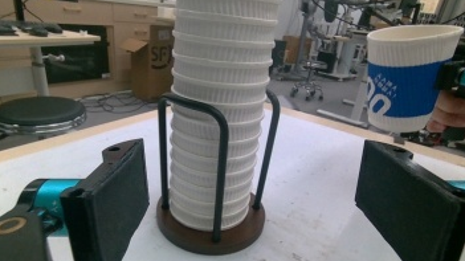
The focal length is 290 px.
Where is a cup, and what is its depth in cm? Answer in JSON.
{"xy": [411, 49], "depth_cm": 24.9}
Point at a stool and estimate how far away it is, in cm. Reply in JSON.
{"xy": [40, 115], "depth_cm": 102.3}
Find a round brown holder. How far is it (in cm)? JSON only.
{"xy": [194, 240], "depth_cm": 24.6}
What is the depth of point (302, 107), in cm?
304.0
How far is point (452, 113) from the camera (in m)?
0.331
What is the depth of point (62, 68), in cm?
236.0
